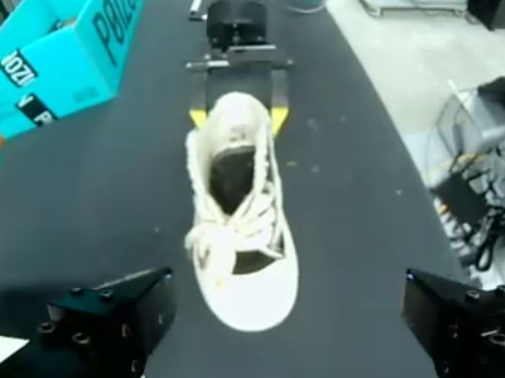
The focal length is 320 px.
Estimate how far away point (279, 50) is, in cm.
36.7
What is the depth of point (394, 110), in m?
1.400
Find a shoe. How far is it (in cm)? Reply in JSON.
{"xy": [240, 245], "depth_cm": 25.7}
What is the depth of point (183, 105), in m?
0.439
